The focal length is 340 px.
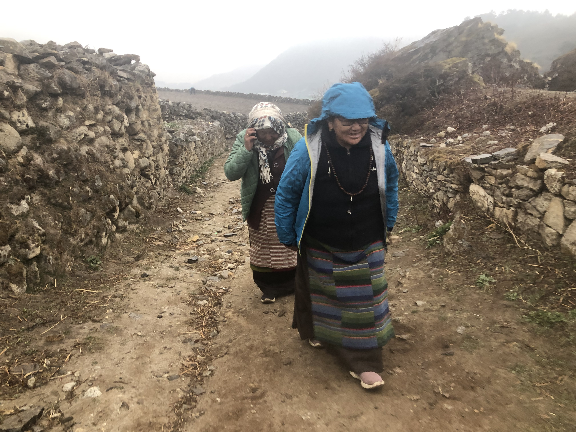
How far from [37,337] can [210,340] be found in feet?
4.05

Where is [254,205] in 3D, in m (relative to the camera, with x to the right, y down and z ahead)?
(-0.33, -0.11, 3.38)

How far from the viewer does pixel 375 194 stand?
217cm

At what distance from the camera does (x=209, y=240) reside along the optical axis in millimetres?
5367

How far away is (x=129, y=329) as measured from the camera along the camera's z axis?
2.83 meters

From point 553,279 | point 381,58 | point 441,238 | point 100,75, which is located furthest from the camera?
point 381,58

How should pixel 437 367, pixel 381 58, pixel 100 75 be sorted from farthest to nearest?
pixel 381 58
pixel 100 75
pixel 437 367

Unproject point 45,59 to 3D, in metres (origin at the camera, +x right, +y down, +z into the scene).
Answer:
(-2.98, -1.91, 4.19)

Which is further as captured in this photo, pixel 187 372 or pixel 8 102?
pixel 8 102

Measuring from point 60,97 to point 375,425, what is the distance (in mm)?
4728

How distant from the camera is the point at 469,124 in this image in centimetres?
553

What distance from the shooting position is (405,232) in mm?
4816

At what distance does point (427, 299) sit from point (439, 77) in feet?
19.9

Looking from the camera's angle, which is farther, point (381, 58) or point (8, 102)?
point (381, 58)

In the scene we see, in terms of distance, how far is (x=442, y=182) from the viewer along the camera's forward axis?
15.0ft

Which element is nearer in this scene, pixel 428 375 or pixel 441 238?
pixel 428 375

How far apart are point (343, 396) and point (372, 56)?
1670 centimetres

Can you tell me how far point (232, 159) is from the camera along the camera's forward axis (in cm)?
324

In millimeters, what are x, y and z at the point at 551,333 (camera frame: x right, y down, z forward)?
(1809, 808, 2346)

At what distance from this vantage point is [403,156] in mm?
6559

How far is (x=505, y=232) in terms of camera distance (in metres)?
3.35

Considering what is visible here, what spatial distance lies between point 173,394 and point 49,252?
192cm

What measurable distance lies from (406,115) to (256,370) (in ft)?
20.6
